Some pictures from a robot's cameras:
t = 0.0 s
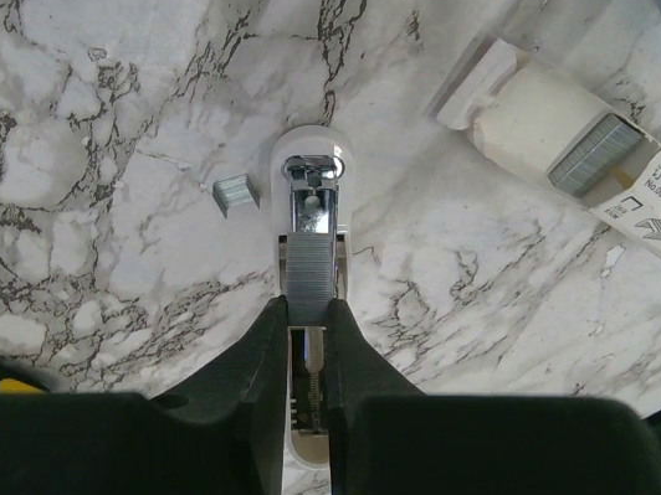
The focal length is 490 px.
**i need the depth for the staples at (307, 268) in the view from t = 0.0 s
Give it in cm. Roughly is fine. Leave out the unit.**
14

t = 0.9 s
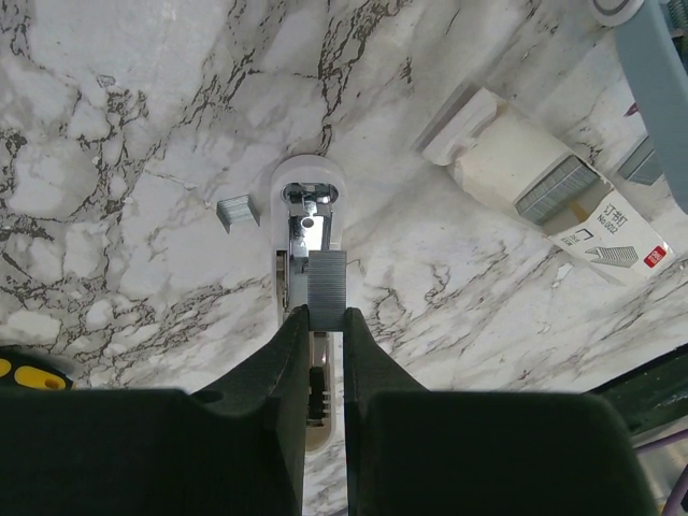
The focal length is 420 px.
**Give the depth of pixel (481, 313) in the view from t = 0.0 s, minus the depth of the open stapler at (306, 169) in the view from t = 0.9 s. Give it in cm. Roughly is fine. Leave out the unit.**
9

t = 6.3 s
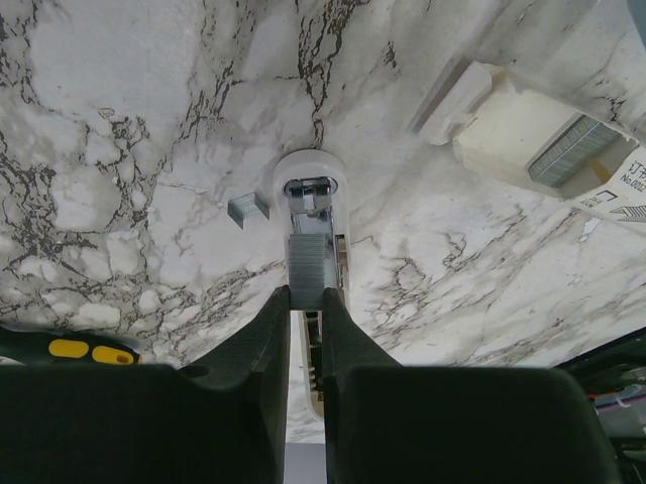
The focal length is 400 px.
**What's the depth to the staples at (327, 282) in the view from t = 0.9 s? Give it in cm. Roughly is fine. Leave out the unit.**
14

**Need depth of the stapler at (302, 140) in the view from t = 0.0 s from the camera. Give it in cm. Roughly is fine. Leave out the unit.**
15

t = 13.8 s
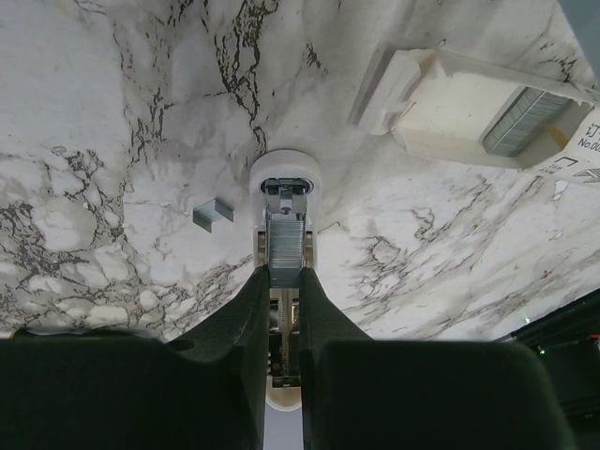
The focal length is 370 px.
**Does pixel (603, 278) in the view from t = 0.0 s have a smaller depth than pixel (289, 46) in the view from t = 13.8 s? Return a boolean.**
False

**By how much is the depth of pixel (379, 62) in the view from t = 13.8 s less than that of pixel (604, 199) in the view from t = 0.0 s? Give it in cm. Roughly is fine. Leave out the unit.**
5

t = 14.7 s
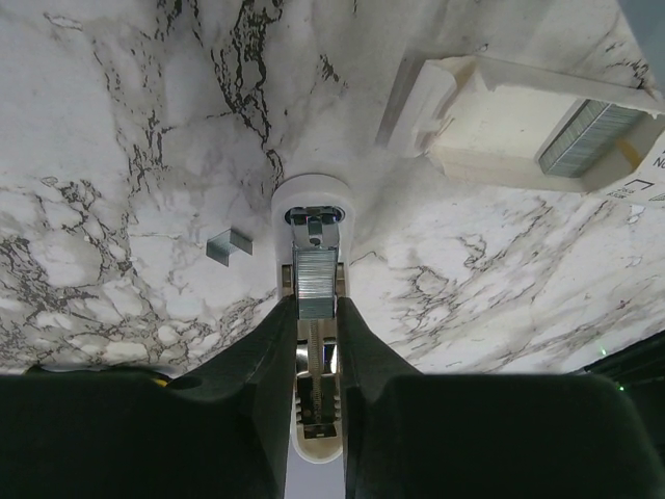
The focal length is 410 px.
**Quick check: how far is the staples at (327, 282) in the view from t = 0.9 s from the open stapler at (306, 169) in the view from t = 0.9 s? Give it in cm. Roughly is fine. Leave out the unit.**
4

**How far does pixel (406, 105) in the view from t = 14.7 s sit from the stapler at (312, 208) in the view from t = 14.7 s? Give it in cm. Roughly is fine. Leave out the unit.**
5

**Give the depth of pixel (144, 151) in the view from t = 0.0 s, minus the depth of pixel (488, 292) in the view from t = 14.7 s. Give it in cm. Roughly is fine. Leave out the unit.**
-6

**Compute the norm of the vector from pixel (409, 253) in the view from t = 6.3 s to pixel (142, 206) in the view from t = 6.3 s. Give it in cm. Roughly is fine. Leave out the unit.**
12

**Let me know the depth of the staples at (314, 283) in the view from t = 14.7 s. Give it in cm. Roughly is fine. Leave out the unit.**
14

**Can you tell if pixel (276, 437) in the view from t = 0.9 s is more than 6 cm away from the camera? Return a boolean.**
True

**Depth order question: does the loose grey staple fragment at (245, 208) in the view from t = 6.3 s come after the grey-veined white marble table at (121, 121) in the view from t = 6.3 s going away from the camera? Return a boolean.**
True

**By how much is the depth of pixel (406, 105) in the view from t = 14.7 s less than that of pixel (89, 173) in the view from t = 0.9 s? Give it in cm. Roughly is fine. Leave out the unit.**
4

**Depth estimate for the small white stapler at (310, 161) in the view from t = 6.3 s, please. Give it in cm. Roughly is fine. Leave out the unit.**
14

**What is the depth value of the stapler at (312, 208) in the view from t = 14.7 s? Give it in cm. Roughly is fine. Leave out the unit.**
13

